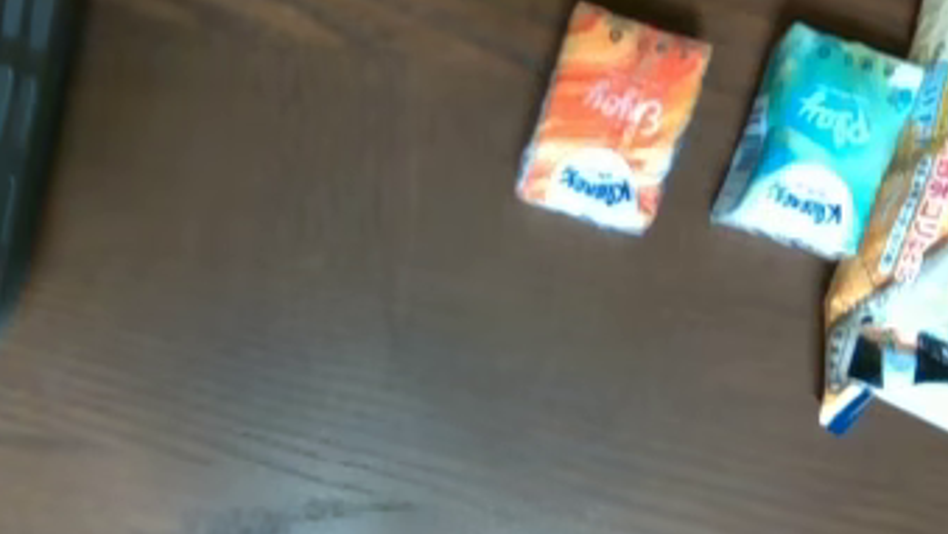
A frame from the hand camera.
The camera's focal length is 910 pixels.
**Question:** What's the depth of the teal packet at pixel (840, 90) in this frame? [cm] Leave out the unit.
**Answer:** 32.5

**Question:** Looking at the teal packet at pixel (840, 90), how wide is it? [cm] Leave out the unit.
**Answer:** 5.2

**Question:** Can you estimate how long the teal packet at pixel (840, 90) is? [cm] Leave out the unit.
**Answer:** 7.3

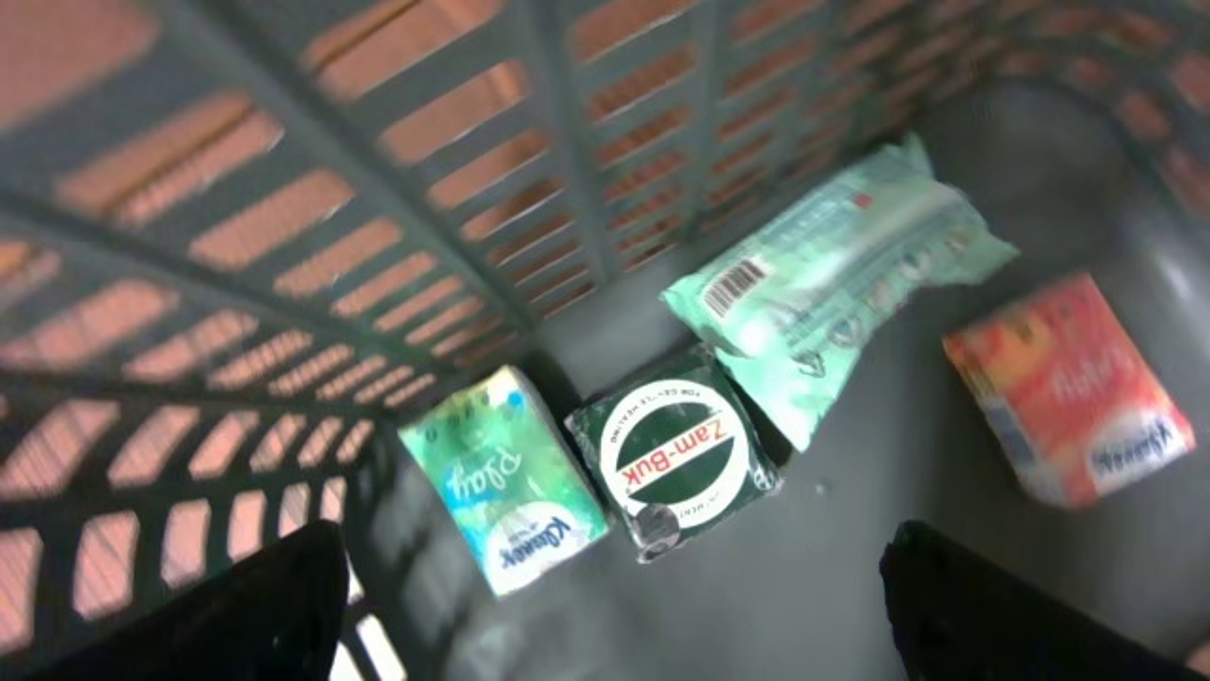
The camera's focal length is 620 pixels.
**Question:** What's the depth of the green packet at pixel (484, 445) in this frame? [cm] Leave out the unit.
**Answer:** 23.1

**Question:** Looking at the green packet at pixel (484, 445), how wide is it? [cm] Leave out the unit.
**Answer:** 4.8

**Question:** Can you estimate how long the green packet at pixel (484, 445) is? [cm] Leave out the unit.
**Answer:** 7.4

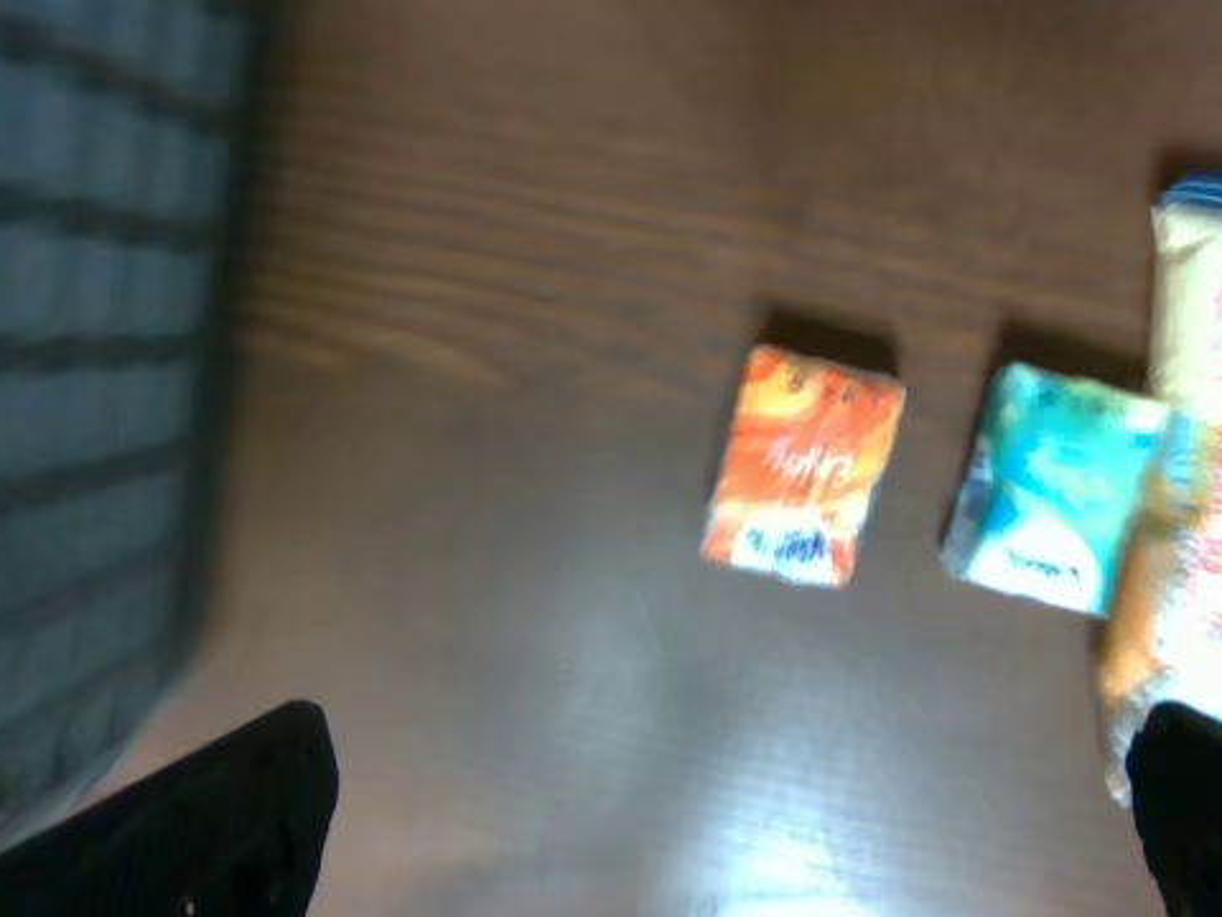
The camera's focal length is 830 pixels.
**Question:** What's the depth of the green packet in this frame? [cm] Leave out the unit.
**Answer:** 26.2

